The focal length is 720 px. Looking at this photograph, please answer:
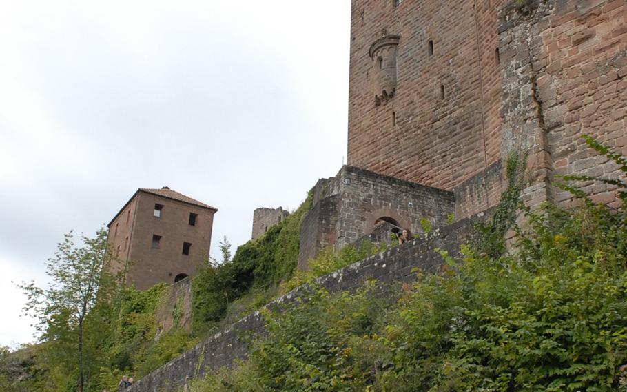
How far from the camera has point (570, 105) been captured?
8.53 meters

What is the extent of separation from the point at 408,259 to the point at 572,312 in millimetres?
3848

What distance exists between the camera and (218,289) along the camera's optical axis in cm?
2255

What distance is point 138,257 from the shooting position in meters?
39.6

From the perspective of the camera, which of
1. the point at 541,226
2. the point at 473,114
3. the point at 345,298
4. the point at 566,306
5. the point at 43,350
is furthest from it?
the point at 43,350

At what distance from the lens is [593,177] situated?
26.4 feet

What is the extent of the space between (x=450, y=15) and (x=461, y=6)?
0.49 meters

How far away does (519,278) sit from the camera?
22.9 ft

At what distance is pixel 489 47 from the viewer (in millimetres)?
19797

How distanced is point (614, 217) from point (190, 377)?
383 inches

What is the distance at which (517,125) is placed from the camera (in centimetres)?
897

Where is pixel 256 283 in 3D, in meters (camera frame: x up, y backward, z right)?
(-2.62, -21.42, -1.70)

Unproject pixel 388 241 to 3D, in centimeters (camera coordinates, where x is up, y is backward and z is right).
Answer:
(-97, -1534, 160)

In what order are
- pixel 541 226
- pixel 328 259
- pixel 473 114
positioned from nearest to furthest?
pixel 541 226 < pixel 328 259 < pixel 473 114

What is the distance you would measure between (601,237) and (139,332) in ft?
80.2

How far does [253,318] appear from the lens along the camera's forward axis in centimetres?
1270

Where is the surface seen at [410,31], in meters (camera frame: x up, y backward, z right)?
(5.42, -23.64, 3.19)

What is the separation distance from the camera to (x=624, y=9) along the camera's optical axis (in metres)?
8.30

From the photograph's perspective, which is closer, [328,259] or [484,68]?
[328,259]

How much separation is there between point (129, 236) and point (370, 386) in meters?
35.3

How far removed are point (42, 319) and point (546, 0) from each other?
62.1 ft

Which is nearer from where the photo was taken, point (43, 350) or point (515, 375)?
point (515, 375)
